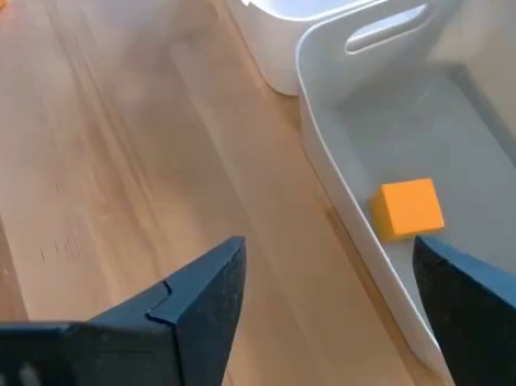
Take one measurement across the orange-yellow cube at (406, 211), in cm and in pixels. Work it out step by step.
Physical size ≈ 3.0 cm
Opposite edges: (399, 182), (412, 235)
Size in pixels = √((412 − 399)² + (235 − 182)²) = 55 px
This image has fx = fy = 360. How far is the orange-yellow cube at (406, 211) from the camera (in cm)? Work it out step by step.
Distance from the camera = focal length × physical size ÷ size in pixels = 360 × 3.0 ÷ 55 = 19.6 cm
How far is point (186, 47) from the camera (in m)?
0.262
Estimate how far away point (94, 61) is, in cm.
25.4
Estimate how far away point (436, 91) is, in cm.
25.3
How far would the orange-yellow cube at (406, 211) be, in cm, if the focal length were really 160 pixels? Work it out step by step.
Distance from the camera = focal length × physical size ÷ size in pixels = 160 × 3.0 ÷ 55 = 8.7 cm
